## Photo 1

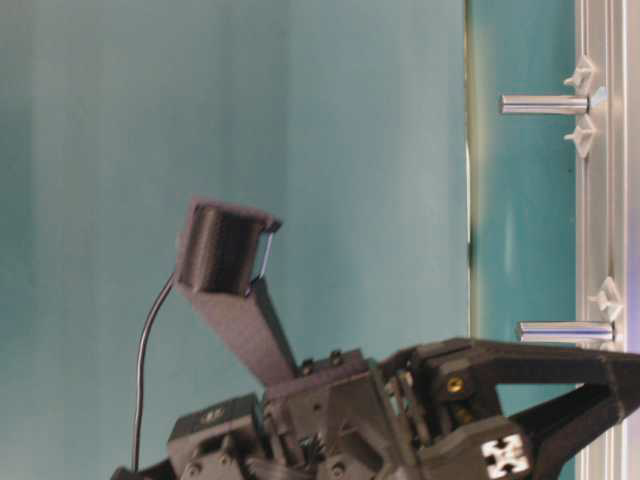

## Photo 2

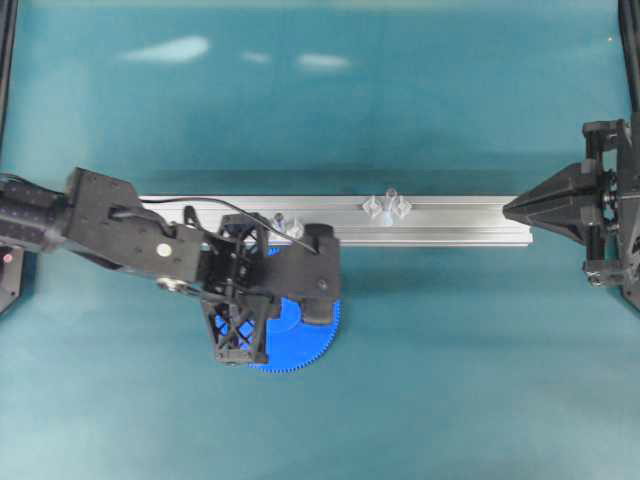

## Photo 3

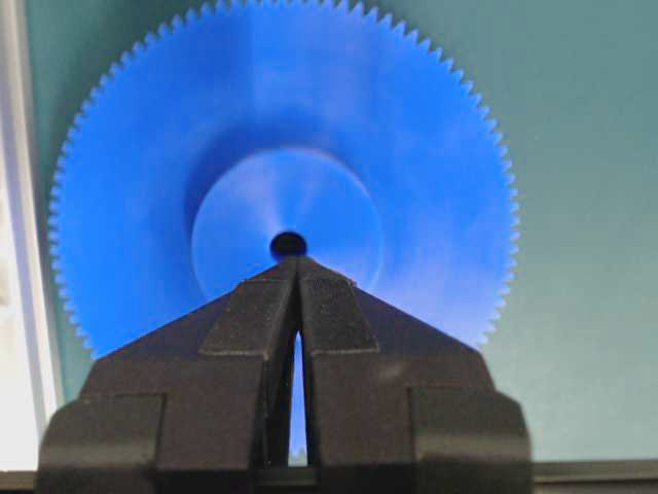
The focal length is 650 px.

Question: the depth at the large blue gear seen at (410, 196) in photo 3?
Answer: ~22.0 cm

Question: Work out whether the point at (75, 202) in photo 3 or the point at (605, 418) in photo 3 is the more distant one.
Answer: the point at (605, 418) in photo 3

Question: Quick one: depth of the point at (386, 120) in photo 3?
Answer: ~21.5 cm

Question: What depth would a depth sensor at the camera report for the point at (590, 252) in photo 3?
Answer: ~23.9 cm

